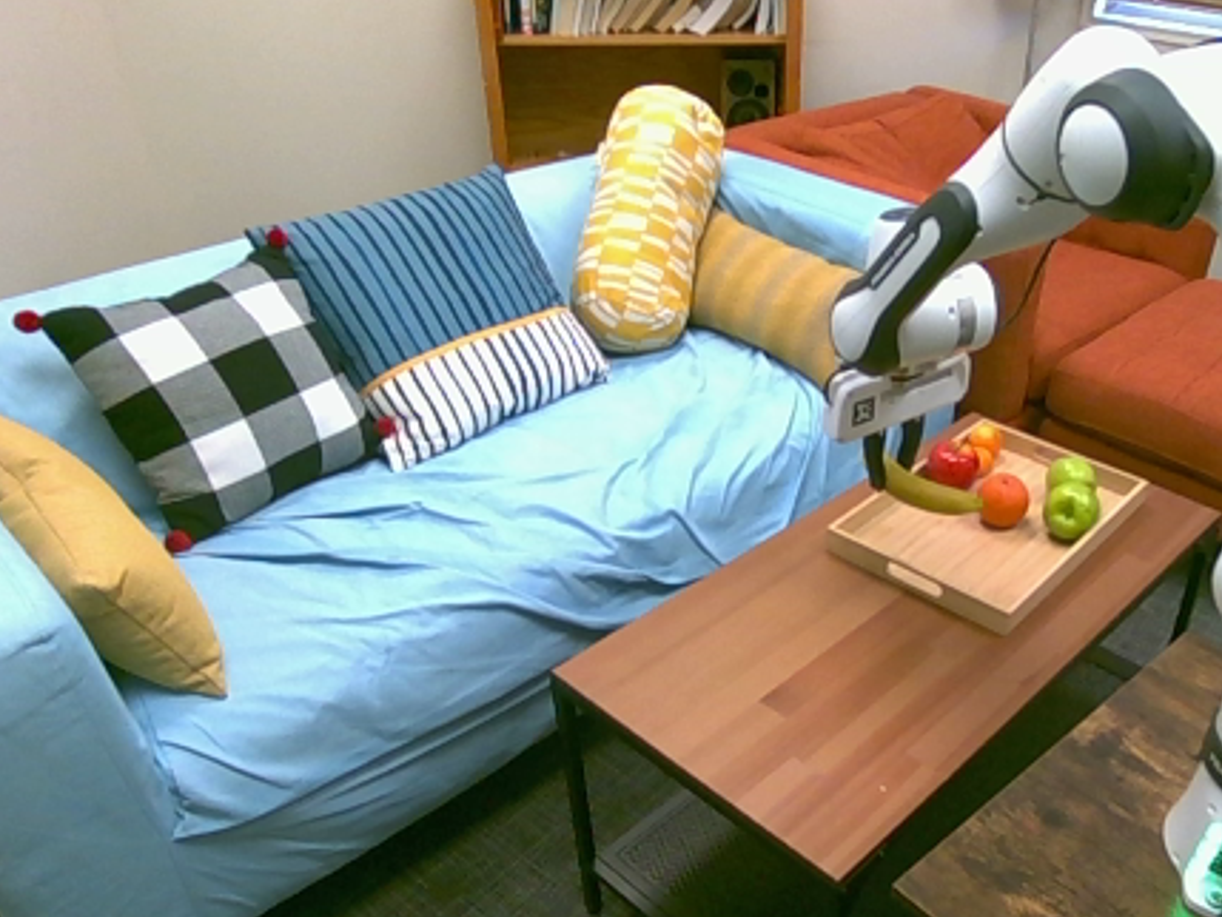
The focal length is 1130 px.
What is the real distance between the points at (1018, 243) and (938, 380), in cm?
36.0
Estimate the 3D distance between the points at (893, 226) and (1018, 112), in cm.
27.7
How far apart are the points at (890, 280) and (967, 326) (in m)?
0.123
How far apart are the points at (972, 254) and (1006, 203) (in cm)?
5.8
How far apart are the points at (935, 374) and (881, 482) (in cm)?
15.0
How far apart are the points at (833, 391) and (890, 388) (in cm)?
7.6
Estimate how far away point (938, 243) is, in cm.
101.5
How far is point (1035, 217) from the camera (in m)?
0.971
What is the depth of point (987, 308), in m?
1.166
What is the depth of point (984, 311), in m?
1.165
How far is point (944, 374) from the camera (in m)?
1.358
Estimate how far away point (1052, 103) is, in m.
0.890
